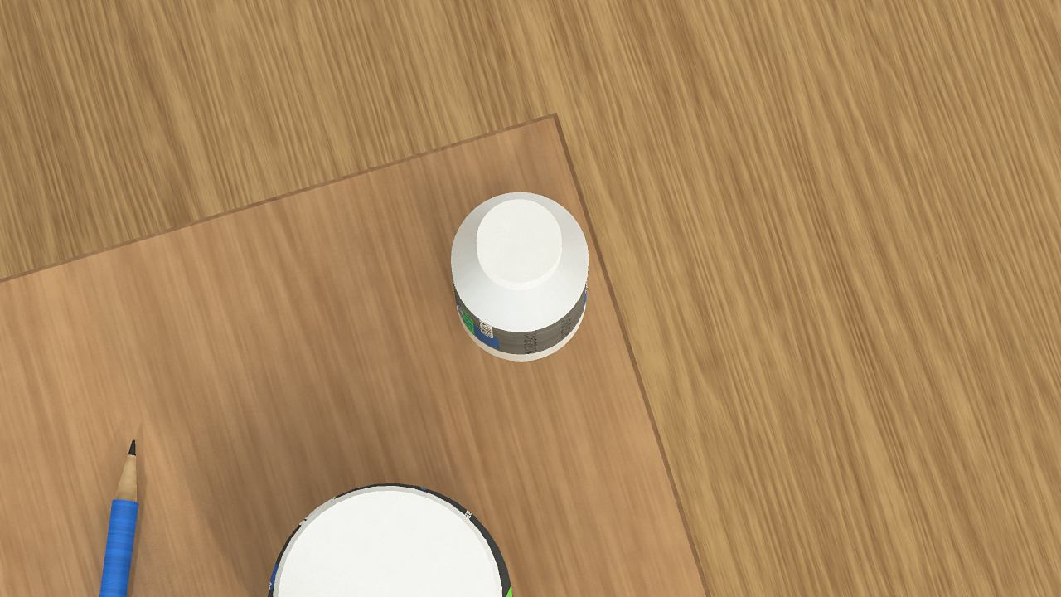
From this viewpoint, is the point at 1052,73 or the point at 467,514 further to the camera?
the point at 1052,73

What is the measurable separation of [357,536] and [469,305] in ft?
0.321

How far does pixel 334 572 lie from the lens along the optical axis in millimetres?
1103

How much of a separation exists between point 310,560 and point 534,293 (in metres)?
0.124

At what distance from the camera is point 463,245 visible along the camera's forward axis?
1143mm

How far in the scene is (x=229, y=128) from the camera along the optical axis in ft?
6.830

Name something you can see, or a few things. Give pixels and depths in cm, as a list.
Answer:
- bottle (520,275): 111.7 cm

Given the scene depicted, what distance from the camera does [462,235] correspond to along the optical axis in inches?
45.16

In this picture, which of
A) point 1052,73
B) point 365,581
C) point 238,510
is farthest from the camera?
point 1052,73

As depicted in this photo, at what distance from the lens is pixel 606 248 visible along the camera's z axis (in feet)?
6.775

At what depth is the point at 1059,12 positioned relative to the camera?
2095mm

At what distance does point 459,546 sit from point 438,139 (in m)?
0.994

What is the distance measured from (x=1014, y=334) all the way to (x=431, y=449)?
3.002 ft

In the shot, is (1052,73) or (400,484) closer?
(400,484)

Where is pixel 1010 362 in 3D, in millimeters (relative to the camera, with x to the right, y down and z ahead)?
(308, 41, 2049)

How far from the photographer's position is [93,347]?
1216mm

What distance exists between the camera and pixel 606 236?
206.6 centimetres

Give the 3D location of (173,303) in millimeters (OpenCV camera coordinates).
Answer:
(-136, 2, 1219)
